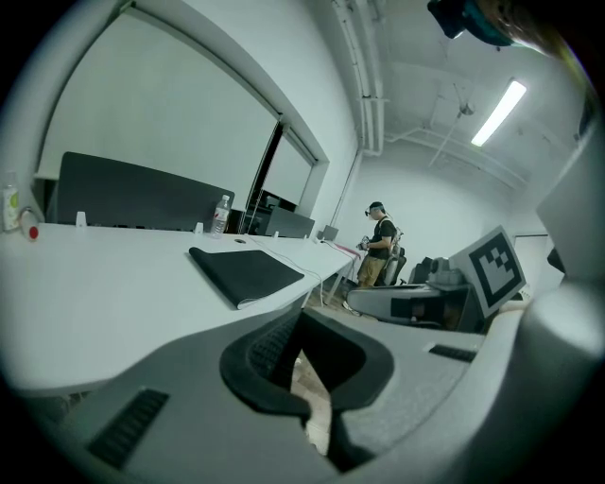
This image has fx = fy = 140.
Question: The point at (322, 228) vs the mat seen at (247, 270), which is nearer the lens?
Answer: The mat seen at (247, 270).

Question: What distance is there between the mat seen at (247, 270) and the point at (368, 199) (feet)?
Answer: About 9.9 feet.

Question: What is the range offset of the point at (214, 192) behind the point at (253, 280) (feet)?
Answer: About 0.6 feet.

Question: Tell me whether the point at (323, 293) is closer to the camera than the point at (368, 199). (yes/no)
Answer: Yes.

